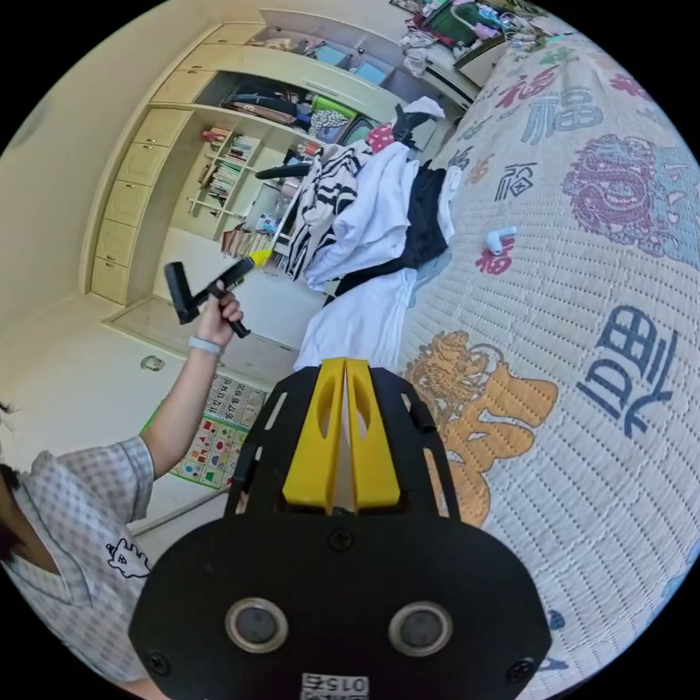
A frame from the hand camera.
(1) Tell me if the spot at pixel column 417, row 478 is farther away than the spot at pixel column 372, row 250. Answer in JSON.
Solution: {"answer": false}
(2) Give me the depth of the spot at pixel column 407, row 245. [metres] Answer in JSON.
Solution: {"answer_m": 0.299}
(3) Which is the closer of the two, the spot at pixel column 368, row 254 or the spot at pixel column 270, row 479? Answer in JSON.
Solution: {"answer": "spot at pixel column 270, row 479"}
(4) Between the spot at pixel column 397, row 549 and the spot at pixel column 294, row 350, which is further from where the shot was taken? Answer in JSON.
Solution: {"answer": "spot at pixel column 294, row 350"}
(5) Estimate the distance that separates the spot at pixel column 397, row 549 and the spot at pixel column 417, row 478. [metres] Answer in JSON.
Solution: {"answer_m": 0.025}
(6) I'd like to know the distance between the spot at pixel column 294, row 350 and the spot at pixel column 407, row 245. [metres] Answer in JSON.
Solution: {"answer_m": 3.020}
